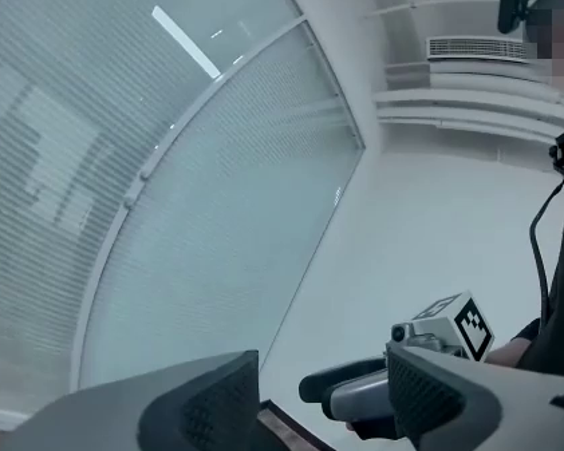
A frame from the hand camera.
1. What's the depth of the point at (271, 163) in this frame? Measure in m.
1.09 meters.
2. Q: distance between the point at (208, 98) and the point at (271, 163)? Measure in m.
0.44 meters.
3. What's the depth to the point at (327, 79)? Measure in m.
1.25 meters.
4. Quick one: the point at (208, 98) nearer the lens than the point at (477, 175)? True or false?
True.
